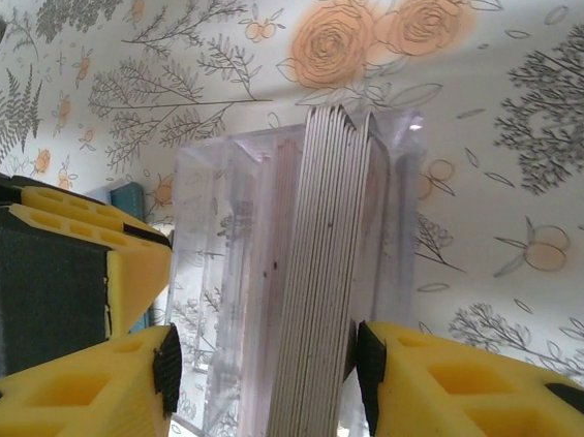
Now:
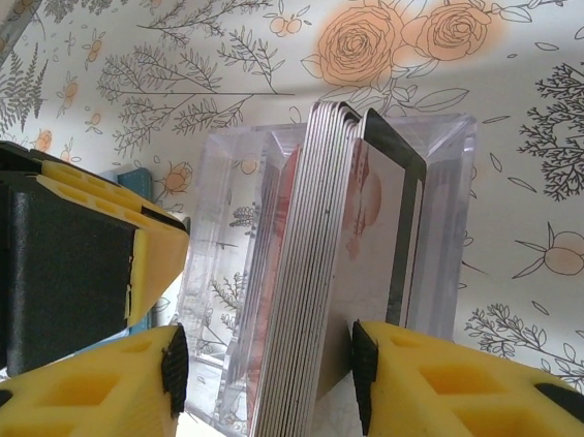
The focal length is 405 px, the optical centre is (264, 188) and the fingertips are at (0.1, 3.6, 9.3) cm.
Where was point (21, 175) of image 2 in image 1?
out of view
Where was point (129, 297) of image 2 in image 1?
[108, 316]
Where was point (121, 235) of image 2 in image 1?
[93, 258]
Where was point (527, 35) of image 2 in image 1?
[497, 24]
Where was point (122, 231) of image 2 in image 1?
[94, 254]
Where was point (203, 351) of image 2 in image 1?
[199, 361]
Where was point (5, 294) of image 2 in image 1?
out of view
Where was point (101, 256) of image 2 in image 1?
[76, 280]
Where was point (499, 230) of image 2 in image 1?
[478, 228]
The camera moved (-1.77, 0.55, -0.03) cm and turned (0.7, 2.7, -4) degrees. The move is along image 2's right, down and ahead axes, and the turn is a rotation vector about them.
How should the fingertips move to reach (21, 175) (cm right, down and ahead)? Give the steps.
Match in image 1: out of view, so can't triangulate
Estimated depth ≈ 12.8 cm
Right of the camera = (x - centre x) * depth / focal length = (21 - 264) * 12.8 / 405 = -7.7 cm
Down from the camera = (y - centre y) * depth / focal length = (175 - 188) * 12.8 / 405 = -0.4 cm
From the fingertips = (right, down, depth) - fingertips = (-7.7, -0.4, 12.8) - (0.1, 3.6, 9.3) = (-7.8, -4.0, 3.5) cm
Between the fingers? no
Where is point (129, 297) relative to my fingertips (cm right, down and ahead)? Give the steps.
Match in image 1: (108, 316)
Lens distortion: small
With the camera's turn undone = (108, 316) rotated by (-0.7, -2.7, 4) degrees = (76, 312)
Shift in x = 76 - 129 = -53 px
Pixels from centre = 76 - 264 = -188 px
Depth = (focal length * move right - pixels from centre * move ahead) / shift = (405 * (-1.77) - (-188) * (-0.03)) / (-53) = (-716.85 - 5.64) / (-53) = -722.49 / (-53) = 13.6 cm
Right of the camera = (x - centre x) * depth / focal length = (129 - 264) * 13.6 / 405 = -4.5 cm
Down from the camera = (y - centre y) * depth / focal length = (297 - 188) * 13.6 / 405 = 3.7 cm
From the fingertips = (right, down, depth) - fingertips = (-4.5, 3.7, 13.6) - (0.1, 3.6, 9.3) = (-4.6, 0.1, 4.3) cm
Between the fingers? no
